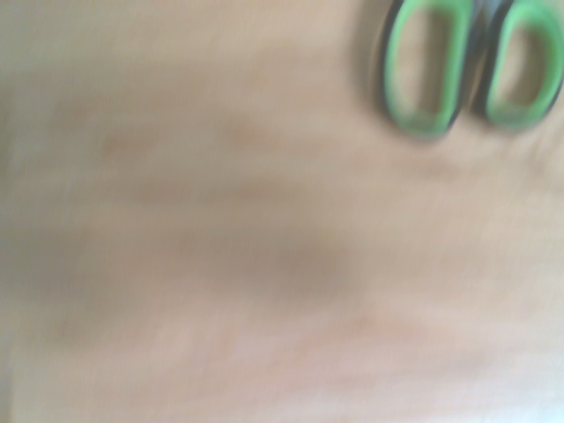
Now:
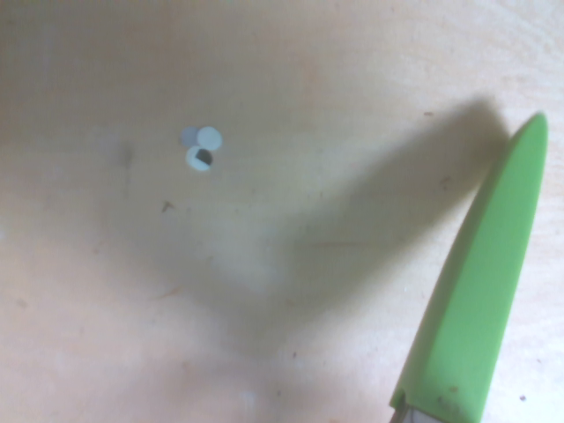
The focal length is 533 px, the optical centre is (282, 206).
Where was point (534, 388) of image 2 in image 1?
out of view
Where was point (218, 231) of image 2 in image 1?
out of view
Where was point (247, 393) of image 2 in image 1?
out of view
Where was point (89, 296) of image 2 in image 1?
out of view
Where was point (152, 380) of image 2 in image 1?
out of view
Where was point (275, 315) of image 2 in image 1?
out of view
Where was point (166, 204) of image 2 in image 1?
out of view
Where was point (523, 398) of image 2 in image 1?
out of view
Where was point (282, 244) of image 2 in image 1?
out of view
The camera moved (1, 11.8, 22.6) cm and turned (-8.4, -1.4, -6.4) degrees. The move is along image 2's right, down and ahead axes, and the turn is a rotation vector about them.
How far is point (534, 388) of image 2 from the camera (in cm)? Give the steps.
Same point in image 1: out of view, so can't triangulate
Depth by eye ≈ 19.6 cm
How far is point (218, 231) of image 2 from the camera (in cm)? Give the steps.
Same point in image 1: out of view, so can't triangulate
Depth by eye ≈ 19.4 cm
